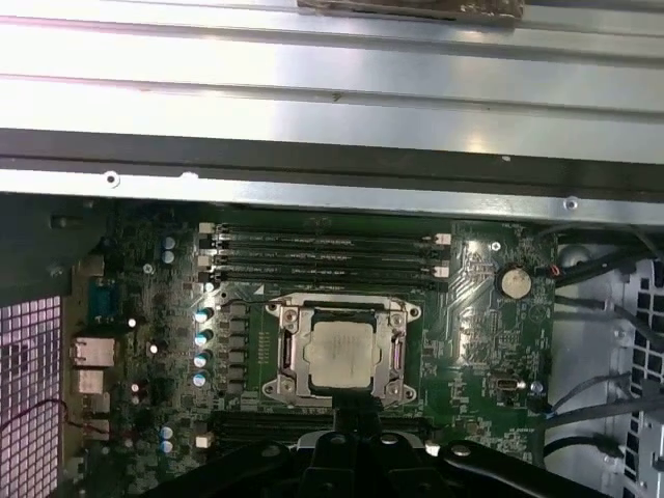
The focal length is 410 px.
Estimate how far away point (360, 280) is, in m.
0.275
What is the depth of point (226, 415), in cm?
27.5
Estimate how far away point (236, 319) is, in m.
0.271
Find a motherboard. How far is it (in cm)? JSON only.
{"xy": [241, 315], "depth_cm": 27.4}
